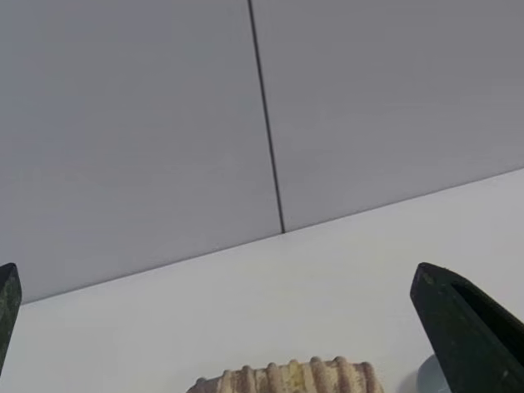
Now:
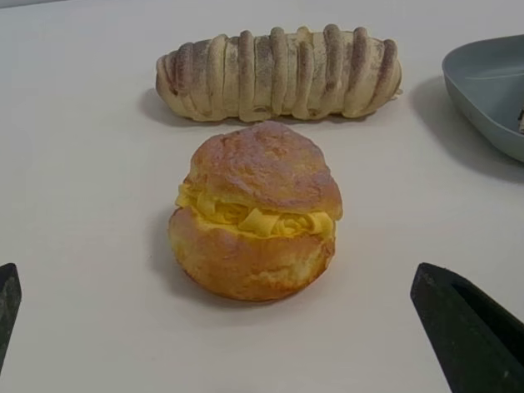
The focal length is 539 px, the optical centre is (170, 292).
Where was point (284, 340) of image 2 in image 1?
out of view
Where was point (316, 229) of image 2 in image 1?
out of view
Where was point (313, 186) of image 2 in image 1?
out of view
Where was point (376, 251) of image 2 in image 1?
out of view
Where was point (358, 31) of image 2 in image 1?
[340, 366]
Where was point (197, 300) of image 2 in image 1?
out of view
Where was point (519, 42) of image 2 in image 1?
hidden
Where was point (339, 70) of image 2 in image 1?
out of view
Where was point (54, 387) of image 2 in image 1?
out of view
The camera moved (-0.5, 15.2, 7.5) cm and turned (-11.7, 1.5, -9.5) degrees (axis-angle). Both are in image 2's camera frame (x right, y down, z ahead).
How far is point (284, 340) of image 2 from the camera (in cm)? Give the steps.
In image 1: out of view, so can't triangulate
Depth by eye ≈ 21.9 cm
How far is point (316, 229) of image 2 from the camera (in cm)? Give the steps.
In image 1: out of view, so can't triangulate
Depth by eye ≈ 21.8 cm
